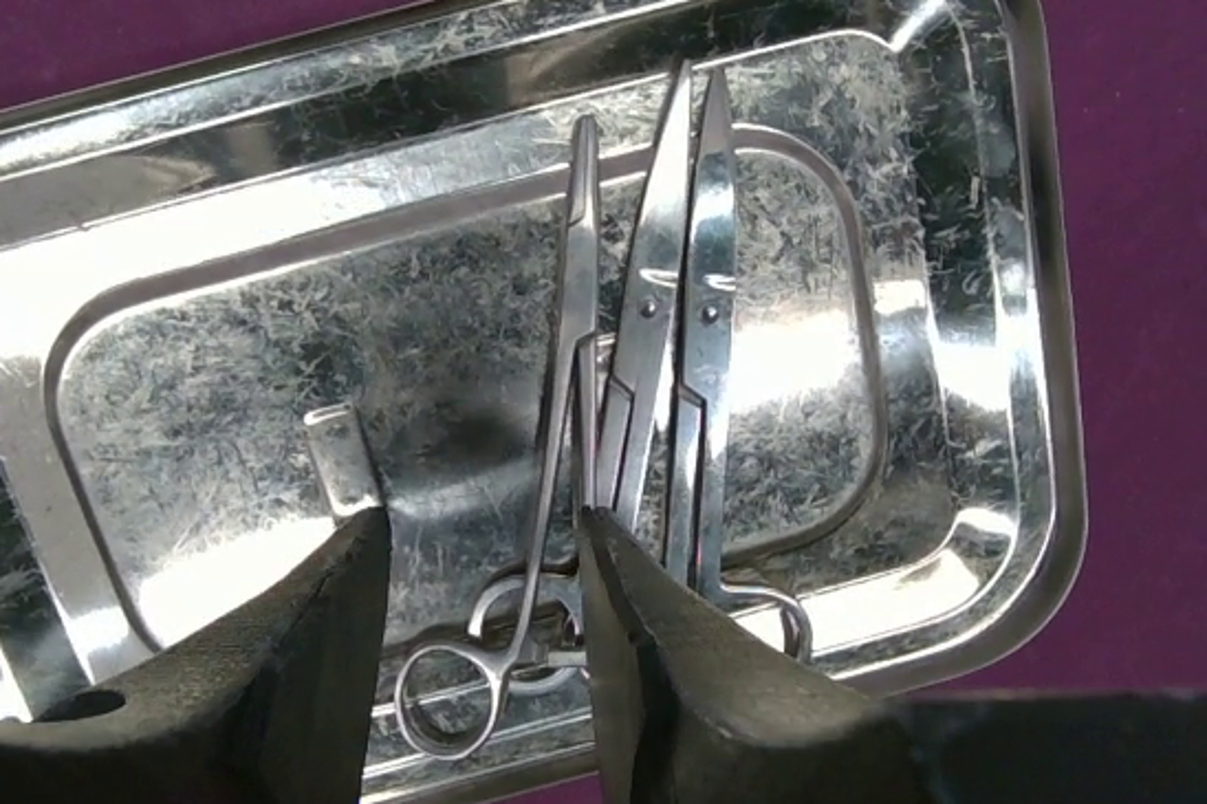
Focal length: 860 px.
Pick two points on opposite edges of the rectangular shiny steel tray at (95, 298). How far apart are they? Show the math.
True size ≈ 16.9 cm
Edge pixels: (376, 20), (569, 773)
Size in the image = √((569 − 376)² + (773 − 20)²) = 777 px
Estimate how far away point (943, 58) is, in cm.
17.0
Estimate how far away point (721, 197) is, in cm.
17.4
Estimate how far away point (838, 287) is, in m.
0.180
